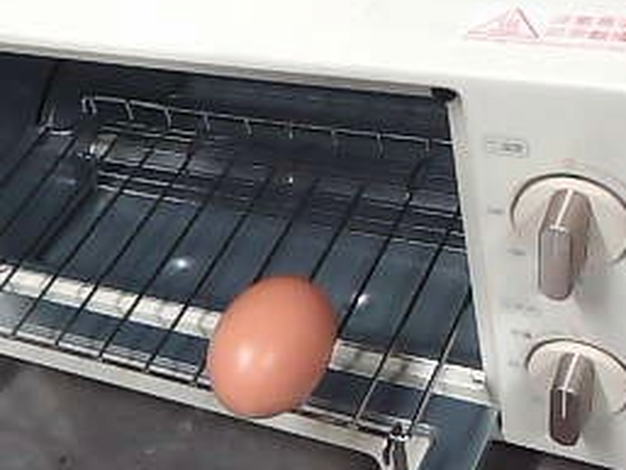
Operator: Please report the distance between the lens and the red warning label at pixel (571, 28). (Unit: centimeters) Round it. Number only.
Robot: 33
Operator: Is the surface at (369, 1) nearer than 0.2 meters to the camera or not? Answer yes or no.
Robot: no
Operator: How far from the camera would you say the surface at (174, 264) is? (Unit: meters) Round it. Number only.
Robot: 0.58
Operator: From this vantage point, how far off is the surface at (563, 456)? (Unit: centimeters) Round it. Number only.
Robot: 46
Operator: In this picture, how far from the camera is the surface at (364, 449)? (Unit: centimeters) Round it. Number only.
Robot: 46
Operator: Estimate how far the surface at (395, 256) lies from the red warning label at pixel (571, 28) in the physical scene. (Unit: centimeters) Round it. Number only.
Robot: 24
